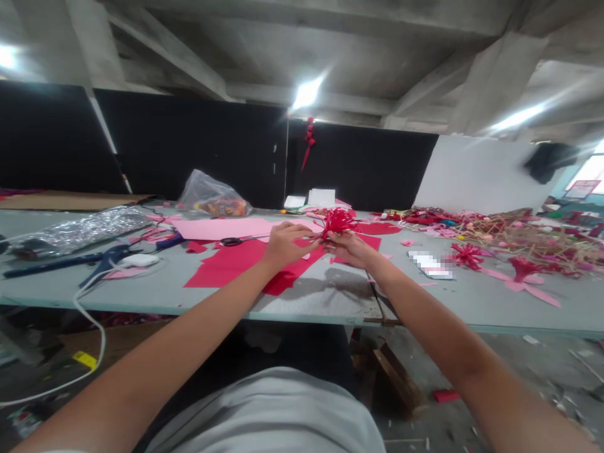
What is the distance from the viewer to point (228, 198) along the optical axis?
889 millimetres

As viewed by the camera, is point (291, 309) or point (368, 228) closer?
point (291, 309)

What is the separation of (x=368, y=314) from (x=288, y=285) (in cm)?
17.6

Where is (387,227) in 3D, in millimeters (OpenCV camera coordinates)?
(411, 5, 899)

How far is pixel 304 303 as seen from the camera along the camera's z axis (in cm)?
37.0

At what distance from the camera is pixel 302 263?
518 mm

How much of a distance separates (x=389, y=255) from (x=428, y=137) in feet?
3.100

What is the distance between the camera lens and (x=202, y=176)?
84.8cm

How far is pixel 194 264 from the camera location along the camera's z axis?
509 millimetres

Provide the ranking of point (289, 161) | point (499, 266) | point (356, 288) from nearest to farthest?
point (356, 288)
point (499, 266)
point (289, 161)

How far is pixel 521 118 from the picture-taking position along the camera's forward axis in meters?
2.203

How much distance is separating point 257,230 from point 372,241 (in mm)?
425

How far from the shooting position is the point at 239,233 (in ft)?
2.291

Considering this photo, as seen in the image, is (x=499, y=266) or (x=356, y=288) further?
(x=499, y=266)

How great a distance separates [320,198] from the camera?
1.113 metres

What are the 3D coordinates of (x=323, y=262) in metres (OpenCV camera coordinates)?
(0.060, 0.129, 0.530)

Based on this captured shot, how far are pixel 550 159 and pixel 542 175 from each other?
0.130m

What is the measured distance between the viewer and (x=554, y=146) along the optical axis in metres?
0.879

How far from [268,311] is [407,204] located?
3.756ft

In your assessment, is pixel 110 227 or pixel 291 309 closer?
pixel 291 309

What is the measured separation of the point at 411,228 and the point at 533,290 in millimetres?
492

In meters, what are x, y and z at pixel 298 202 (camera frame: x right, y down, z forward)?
(-0.016, -0.193, 1.187)

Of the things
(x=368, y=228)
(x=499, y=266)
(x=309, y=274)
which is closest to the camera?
(x=309, y=274)
